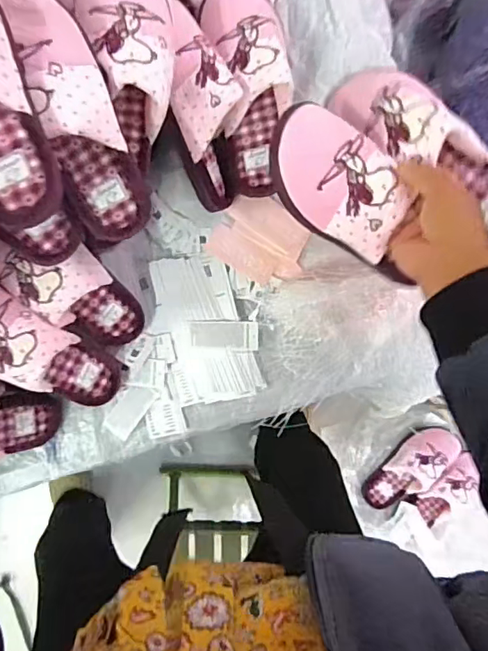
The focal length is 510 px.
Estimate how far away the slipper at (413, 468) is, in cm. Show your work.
Edges: (449, 429), (375, 509)
Actual size across the view ~ 24.0 cm
Apparent size = sqrt((449 - 375)**2 + (509 - 429)**2) = 109 px
Depth = focal length * actual size / apparent size = 510 * 24.0 / 109 = 112.3 cm
